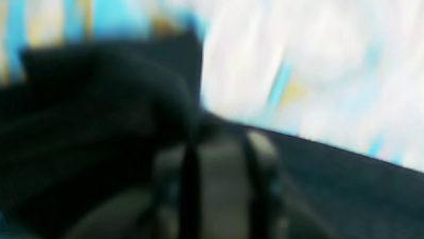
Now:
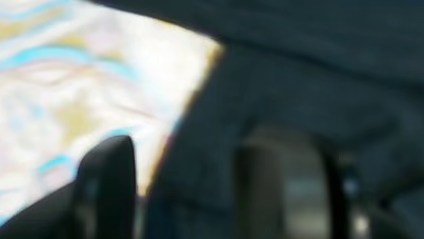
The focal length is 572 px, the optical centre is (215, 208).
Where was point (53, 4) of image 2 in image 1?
out of view
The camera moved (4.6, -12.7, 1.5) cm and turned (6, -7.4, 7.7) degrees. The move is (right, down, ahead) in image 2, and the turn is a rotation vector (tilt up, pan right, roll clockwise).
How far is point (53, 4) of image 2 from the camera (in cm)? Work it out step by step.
Same point in image 1: out of view, so can't triangulate
Estimated depth ≈ 19.4 cm
